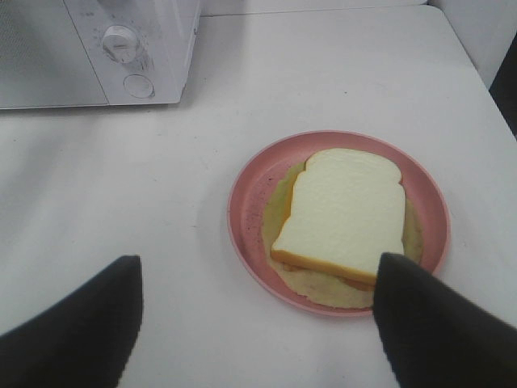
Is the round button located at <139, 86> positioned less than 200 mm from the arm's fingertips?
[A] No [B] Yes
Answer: A
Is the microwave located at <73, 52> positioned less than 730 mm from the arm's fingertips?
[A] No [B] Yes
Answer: B
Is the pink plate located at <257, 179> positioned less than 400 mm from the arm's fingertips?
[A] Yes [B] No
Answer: A
